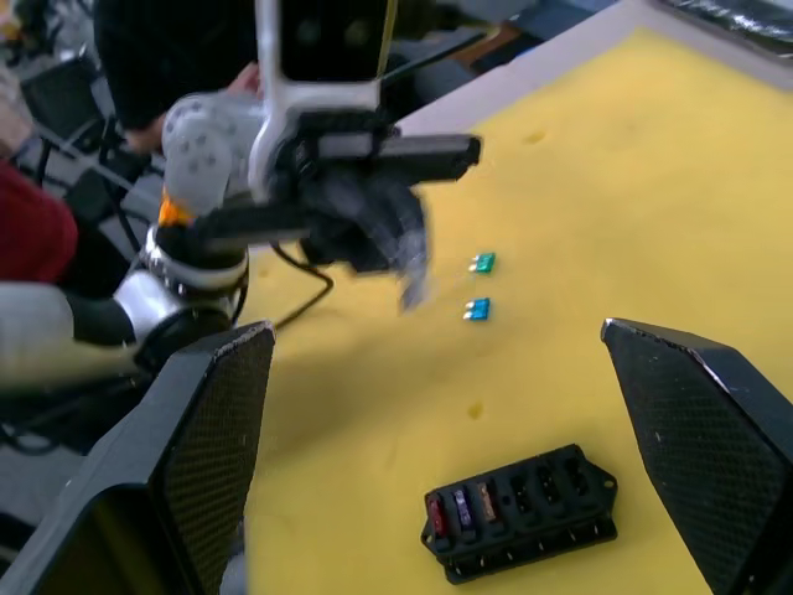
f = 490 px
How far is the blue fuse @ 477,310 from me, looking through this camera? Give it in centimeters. 36.4 cm
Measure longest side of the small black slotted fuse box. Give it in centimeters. 10.7 cm
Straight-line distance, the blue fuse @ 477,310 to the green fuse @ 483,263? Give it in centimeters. 4.6 cm
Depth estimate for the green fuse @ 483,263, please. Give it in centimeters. 39.1 cm
